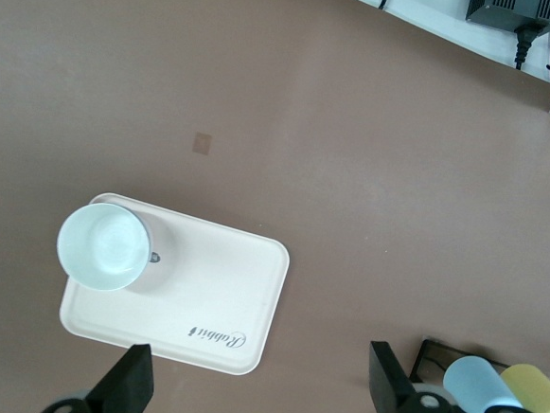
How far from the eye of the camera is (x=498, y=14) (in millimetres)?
530

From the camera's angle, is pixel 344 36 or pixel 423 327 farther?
pixel 423 327

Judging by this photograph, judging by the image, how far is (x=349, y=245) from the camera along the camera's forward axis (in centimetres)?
56.5

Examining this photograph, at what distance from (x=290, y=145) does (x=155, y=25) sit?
0.256m

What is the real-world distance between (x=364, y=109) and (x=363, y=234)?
0.623ft

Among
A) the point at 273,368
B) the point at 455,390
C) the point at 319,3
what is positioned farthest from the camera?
the point at 273,368

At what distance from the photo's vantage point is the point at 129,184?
54.3cm

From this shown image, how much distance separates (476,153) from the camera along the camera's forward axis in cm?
56.2

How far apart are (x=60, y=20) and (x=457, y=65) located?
22.93 inches

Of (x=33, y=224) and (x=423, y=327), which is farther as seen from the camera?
(x=423, y=327)

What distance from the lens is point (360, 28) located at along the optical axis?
540 millimetres

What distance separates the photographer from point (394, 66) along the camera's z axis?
546 mm

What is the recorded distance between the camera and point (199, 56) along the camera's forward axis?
533mm

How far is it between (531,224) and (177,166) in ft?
1.856

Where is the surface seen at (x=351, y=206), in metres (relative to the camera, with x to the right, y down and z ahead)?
(0.118, 0.001, 0.560)

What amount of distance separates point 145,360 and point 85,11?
1.799ft

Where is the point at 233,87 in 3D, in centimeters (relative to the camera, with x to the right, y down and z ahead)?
(-6.0, -17.3, 53.9)

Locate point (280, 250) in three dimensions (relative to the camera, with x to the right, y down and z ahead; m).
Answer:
(0.009, 0.067, 0.557)

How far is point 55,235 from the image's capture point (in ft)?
1.787

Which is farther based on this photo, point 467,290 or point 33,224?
point 467,290

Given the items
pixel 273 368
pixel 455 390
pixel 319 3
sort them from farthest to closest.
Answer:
pixel 273 368
pixel 319 3
pixel 455 390

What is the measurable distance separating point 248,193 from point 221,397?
0.324 m

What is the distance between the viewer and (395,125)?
553mm
